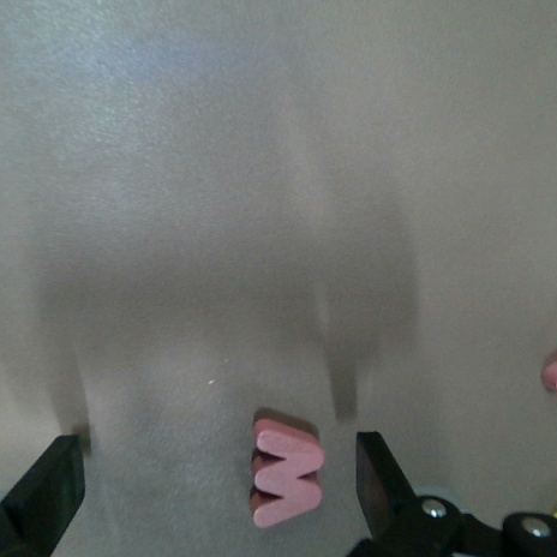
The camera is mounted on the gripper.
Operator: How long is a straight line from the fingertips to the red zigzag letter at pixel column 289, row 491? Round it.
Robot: 3 centimeters
